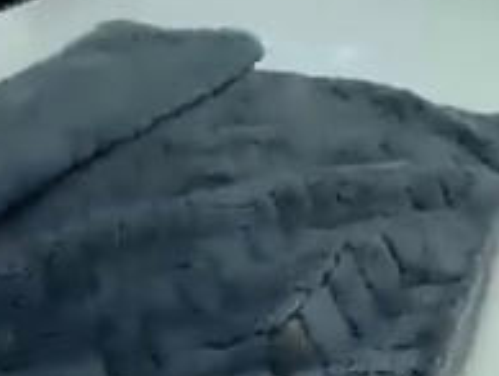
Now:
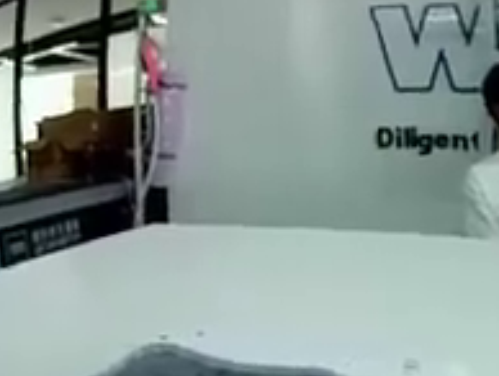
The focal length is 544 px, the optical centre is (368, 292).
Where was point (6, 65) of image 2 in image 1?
out of view
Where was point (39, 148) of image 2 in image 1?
out of view
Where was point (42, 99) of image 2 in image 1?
out of view
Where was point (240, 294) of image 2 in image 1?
[173, 10]
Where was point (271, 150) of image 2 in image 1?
out of view
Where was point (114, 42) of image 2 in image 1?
out of view
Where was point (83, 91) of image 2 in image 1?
out of view
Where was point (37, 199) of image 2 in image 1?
out of view
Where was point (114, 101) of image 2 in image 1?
out of view
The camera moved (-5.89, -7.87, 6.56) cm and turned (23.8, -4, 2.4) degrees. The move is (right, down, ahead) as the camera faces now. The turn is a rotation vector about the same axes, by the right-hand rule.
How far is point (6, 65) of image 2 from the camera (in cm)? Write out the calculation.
In image 1: out of view, so can't triangulate
Estimated depth ~ 352.0 cm
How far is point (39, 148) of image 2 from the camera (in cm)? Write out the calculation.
In image 1: out of view, so can't triangulate
Estimated depth ~ 250.3 cm
